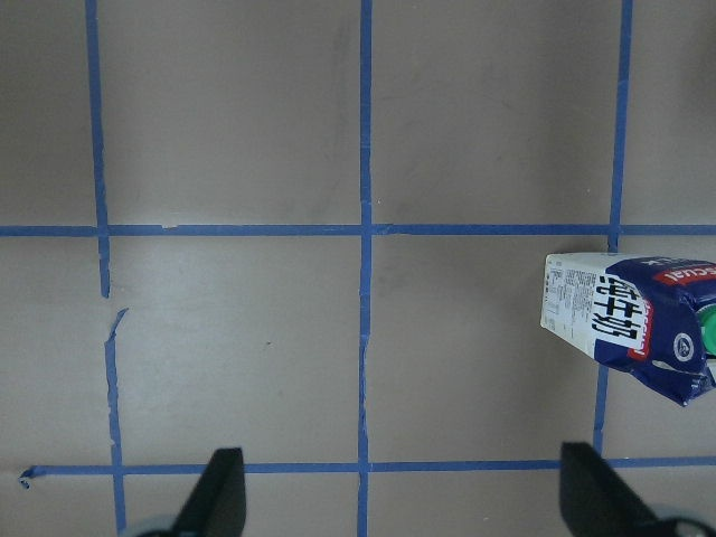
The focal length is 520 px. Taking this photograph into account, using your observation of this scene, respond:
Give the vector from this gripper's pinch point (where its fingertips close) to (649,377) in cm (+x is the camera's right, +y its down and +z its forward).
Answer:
(18.1, 1.5, 18.6)

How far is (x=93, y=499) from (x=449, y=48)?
22.04 inches

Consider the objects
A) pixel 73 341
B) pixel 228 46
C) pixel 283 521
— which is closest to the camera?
pixel 228 46

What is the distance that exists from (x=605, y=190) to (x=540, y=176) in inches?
2.54

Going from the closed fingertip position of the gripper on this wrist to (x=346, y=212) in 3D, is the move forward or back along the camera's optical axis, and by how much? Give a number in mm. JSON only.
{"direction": "forward", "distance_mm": 330}

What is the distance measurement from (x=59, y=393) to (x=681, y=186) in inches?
24.95

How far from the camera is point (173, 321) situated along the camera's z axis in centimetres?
50.0

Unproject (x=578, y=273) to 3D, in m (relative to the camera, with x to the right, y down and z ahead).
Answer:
(0.182, 0.004, 0.434)

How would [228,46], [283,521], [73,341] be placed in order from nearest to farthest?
[228,46]
[73,341]
[283,521]

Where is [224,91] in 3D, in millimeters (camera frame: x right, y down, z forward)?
(-123, -160, 470)

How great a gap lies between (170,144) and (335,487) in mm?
371

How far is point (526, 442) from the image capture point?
52.9cm

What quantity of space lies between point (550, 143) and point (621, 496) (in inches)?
16.72

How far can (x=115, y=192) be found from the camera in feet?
1.58

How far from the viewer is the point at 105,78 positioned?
1.527 ft

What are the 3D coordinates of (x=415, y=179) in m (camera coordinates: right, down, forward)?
(0.052, -0.083, 0.487)

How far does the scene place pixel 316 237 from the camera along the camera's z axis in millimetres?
493

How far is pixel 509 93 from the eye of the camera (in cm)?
47.9

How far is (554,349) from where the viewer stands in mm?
516

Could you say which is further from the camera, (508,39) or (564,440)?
(564,440)

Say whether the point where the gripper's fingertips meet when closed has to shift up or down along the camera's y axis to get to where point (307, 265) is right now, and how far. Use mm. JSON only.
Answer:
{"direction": "up", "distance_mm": 60}

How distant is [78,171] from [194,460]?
0.30 metres

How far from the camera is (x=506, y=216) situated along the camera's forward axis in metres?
0.49

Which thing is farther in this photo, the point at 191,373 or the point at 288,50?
the point at 191,373

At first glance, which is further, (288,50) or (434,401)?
(434,401)

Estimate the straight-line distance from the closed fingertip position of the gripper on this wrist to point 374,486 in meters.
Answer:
0.41

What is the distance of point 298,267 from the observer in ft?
1.63
